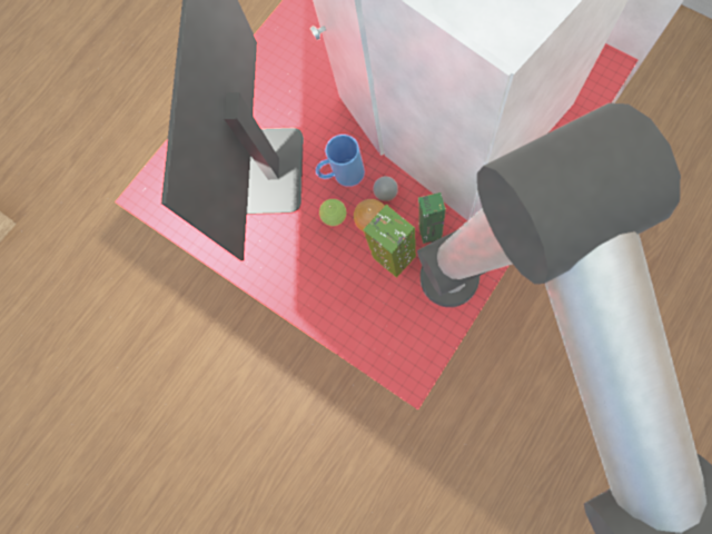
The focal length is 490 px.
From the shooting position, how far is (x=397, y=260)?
99.3 cm

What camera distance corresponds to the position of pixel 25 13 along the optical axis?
2.314 m

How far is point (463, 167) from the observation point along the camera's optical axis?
0.907 metres

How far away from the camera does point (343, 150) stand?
3.758 feet

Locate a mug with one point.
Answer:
(343,154)

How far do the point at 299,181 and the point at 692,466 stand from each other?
97.0 centimetres

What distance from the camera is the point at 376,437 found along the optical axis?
5.526 ft

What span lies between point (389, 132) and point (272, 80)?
16.06 inches

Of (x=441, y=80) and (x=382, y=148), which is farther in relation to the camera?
(x=382, y=148)

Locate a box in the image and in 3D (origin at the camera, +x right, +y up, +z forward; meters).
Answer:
(431, 217), at (0.148, 0.097, 0.957)

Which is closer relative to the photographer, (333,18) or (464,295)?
(333,18)

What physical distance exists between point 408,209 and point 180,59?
1.843 feet

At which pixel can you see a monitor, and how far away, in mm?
[224,131], 938 mm

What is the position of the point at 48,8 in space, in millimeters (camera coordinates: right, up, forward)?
(-1340, 1137, 2307)

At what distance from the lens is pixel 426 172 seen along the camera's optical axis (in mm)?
1070

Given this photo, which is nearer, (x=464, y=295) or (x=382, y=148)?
(x=464, y=295)

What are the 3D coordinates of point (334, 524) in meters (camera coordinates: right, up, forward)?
(-0.067, -0.844, 1.637)

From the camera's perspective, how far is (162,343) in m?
1.864

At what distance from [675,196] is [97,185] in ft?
7.043

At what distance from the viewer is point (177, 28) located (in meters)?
2.200
